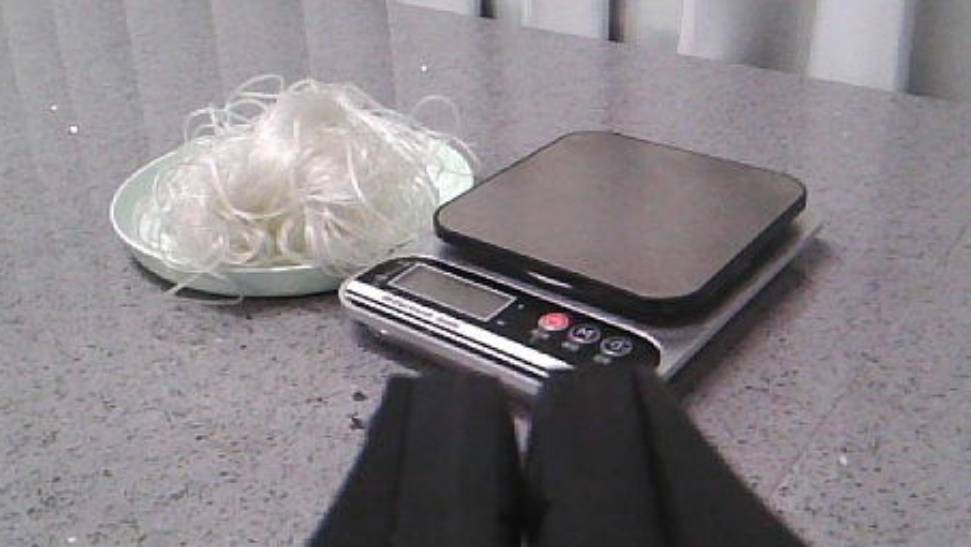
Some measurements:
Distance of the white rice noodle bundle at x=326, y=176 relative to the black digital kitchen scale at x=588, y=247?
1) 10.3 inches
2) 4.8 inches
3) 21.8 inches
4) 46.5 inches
2
